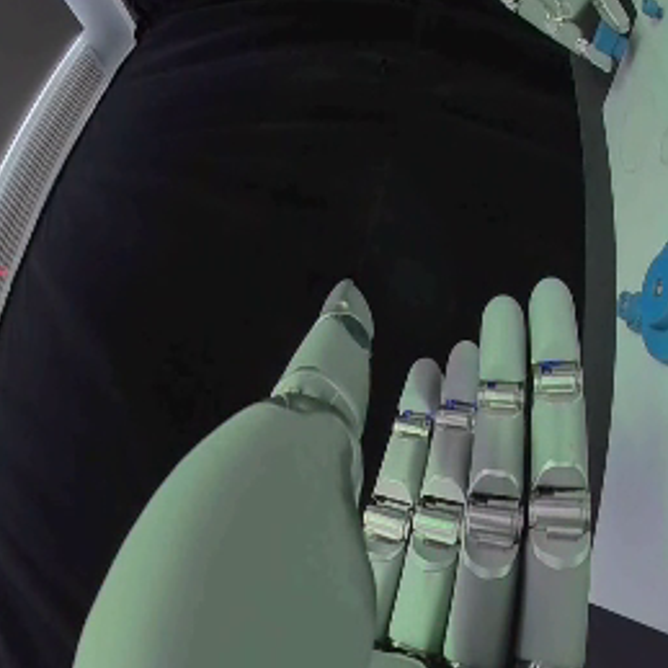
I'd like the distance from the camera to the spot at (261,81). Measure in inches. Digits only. 37
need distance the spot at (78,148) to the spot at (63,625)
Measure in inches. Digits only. 53
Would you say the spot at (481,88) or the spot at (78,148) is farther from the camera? spot at (78,148)
